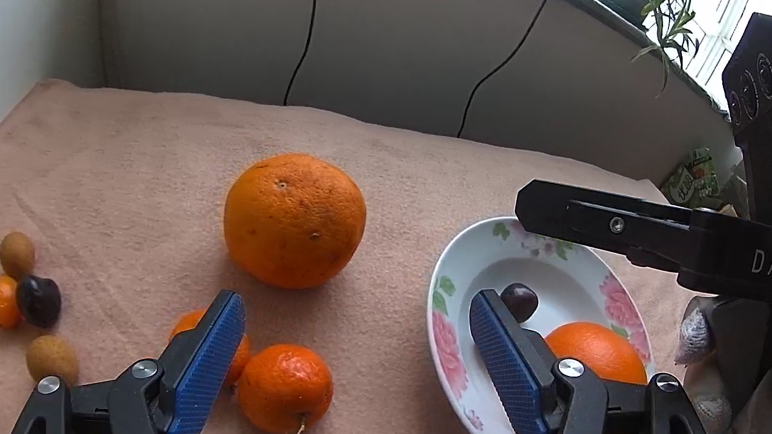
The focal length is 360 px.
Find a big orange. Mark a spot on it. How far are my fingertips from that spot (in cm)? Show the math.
Where the fingertips would meet: pixel (357, 293), depth ≈ 13.1 cm
Big orange: pixel (293, 214), depth ≈ 16.3 cm
Forward = object depth - fingertip depth = 16.3 - 13.1 = 3.2 cm
Right of the fingertips ≈ -2.9 cm
Down from the fingertips ≈ -2.7 cm
Straight-line distance = √(forward² + right² + down²) = √(3.2² + (-2.9)² + (-2.7)²) = 5.1 cm
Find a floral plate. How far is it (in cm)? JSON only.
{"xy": [494, 254], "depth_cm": 22.0}
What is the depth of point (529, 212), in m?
0.12
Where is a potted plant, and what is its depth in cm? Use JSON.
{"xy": [642, 0], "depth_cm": 39.0}
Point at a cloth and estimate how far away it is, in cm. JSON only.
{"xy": [116, 182], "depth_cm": 20.2}
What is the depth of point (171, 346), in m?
0.08
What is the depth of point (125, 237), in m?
0.18
